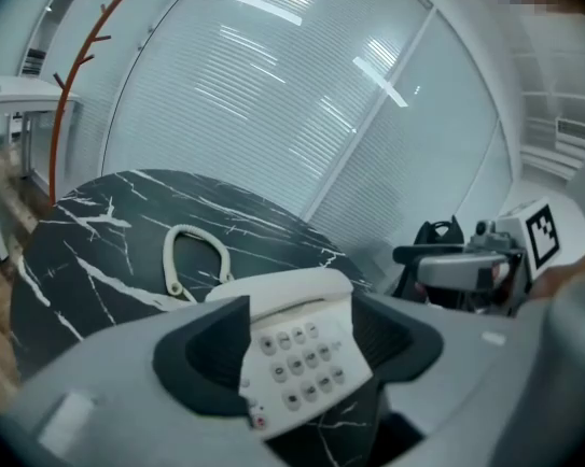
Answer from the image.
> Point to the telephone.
<292, 344>
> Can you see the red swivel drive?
no
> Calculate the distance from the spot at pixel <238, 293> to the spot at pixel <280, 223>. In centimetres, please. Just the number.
40.2
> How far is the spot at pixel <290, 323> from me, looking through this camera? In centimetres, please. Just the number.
18.3
